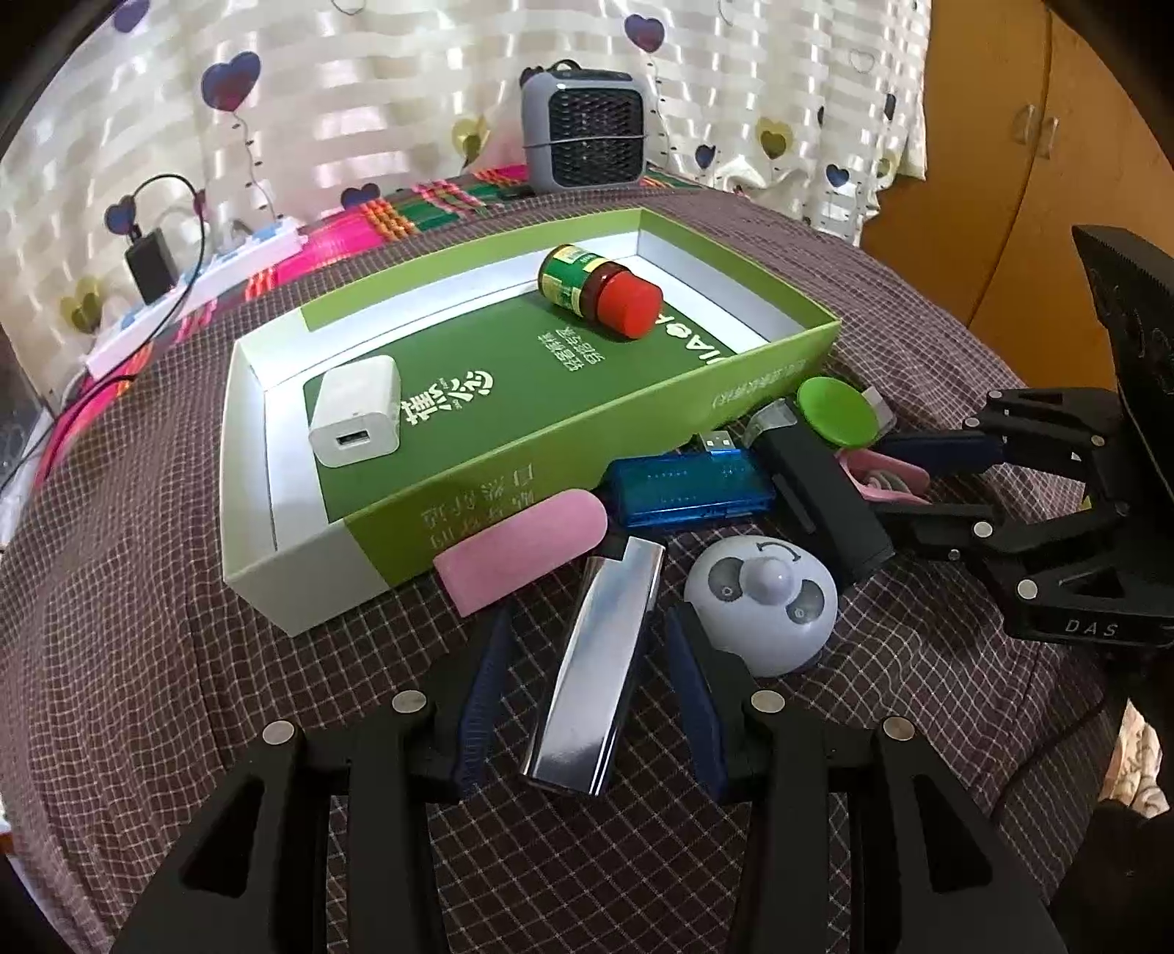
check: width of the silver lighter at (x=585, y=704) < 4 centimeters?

Yes

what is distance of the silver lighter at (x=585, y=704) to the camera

10.3 centimeters

